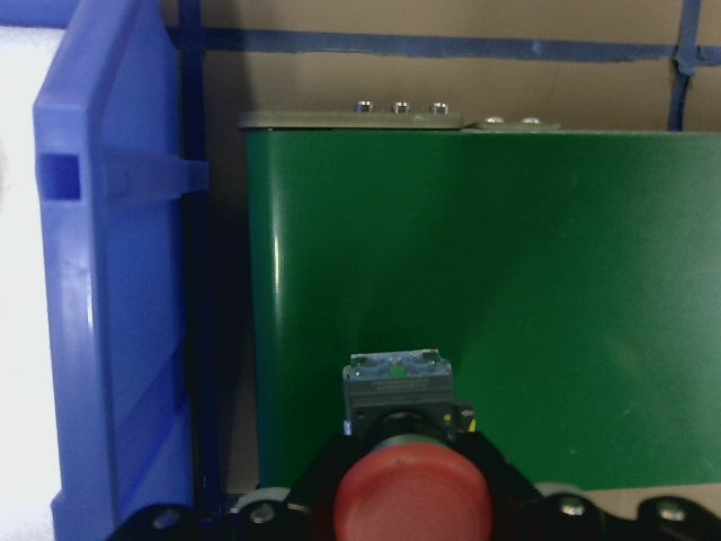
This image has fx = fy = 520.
Quick one: depth of the red cap at pixel [414, 507]?
=> Somewhere near 0.119 metres.
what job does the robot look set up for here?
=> maybe picking items off a conveyor, though none are on it now
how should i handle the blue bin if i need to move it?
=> hold it by the rim, keep it level
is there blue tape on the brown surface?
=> yes, there is
Given 0.3 metres, is the surface at [161, 136] nearer the camera than that?
=> yes
